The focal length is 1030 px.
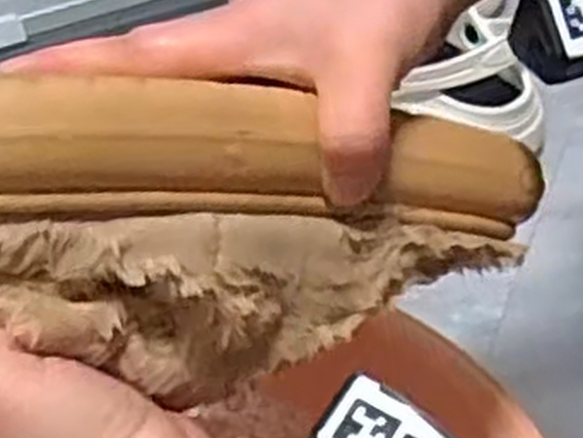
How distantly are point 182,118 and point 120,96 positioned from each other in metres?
0.019

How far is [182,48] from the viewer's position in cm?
35.4

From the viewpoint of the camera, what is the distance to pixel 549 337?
0.718m

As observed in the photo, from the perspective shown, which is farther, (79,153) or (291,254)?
(291,254)

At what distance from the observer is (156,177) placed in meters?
0.300

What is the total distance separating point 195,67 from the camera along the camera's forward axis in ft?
1.158

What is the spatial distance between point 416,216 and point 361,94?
0.217 ft

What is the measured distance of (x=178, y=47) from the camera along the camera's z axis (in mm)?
355

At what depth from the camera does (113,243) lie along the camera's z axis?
0.296 m

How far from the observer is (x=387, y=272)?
1.196 feet

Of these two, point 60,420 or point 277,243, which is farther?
point 277,243

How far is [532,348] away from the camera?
2.335ft

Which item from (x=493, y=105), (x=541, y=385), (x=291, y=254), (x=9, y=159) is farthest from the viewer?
(x=493, y=105)

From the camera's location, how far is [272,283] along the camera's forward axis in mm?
334

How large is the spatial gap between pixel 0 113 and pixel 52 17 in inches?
29.21

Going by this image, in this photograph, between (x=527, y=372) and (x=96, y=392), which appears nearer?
(x=96, y=392)

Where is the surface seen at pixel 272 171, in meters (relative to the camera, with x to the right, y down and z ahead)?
(-0.006, -0.015, 0.328)

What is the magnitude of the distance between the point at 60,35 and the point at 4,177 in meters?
0.738

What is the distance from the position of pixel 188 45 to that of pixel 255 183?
2.46 inches

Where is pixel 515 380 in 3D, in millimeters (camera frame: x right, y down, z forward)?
(148, 107, 695)

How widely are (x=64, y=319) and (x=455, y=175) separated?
153mm

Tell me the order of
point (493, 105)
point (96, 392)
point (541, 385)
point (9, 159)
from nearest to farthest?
point (9, 159)
point (96, 392)
point (541, 385)
point (493, 105)

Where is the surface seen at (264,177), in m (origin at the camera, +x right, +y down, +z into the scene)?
(-0.009, -0.013, 0.325)
